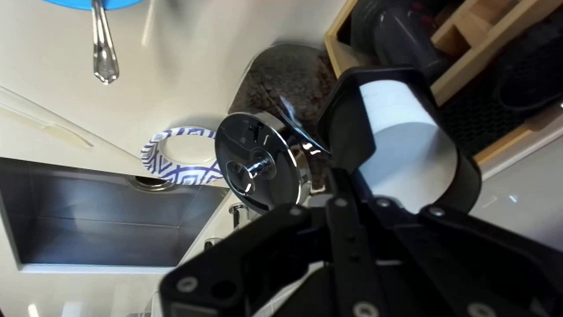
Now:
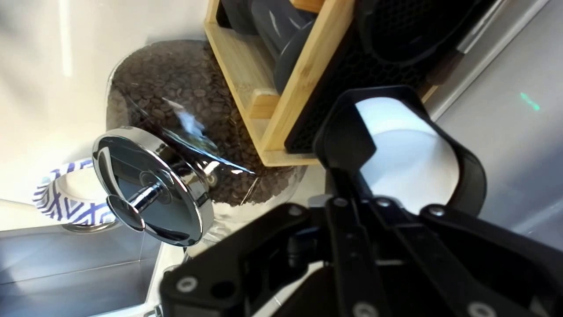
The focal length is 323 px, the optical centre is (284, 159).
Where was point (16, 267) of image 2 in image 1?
[79, 206]
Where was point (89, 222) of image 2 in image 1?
[173, 180]
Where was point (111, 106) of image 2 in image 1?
[243, 90]
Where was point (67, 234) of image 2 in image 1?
[128, 188]
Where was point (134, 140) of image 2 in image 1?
[266, 122]
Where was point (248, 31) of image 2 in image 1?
[362, 50]
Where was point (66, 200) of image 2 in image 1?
[161, 157]
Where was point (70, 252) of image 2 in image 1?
[124, 204]
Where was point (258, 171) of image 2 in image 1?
hidden
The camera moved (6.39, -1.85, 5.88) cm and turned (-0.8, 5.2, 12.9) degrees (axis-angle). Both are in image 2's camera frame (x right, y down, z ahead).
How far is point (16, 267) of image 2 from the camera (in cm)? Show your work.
In image 1: (79, 206)
Lens distortion: small
Without the rotation = (79, 206) rotated by (0.8, -5.2, -12.9) degrees = (53, 255)
Shift in x = 53 − 16 = 37 px
Pixels from centre = 53 − 284 = -231 px
Depth = (focal length × move right − pixels from centre × move ahead) / shift = (323 × 6.39 − (-231) × 5.88) / 37 = (2063.97 − (-1358.28)) / 37 = 3422.25 / 37 = 92.5 cm
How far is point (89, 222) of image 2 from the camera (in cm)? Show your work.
In image 1: (173, 180)
Lens distortion: small
Without the rotation = (173, 180) rotated by (0.8, -5.2, -12.9) degrees = (147, 205)
Shift in x = 147 − 89 = 58 px
Pixels from centre = 147 − 284 = -137 px
Depth = (focal length × move right − pixels from centre × move ahead) / shift = (323 × 6.39 − (-137) × 5.88) / 58 = (2063.97 − (-805.56)) / 58 = 2869.53 / 58 = 49.5 cm
